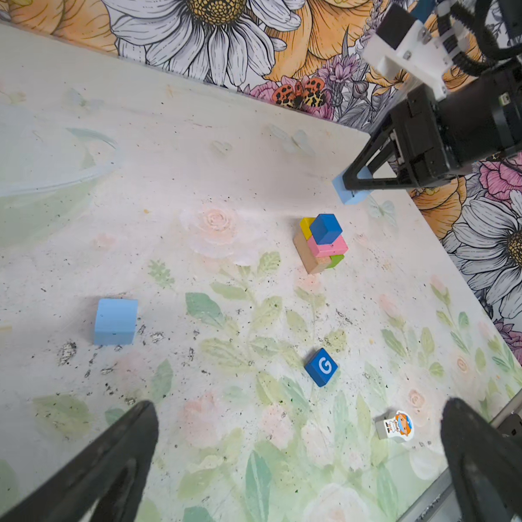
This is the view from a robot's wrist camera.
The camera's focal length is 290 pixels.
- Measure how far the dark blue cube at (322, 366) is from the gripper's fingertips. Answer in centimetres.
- About 27.0 centimetres.
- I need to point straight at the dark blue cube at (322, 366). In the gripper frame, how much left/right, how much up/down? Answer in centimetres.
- 2.8 centimetres right / 18.5 centimetres down.
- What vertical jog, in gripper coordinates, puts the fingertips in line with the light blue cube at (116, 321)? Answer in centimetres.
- 7.8 centimetres down.
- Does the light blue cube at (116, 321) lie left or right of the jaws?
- Left.
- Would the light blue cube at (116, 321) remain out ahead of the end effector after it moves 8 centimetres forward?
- Yes.
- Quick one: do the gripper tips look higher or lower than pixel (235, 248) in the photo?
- Lower.
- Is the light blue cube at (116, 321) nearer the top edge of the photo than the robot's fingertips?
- Yes.
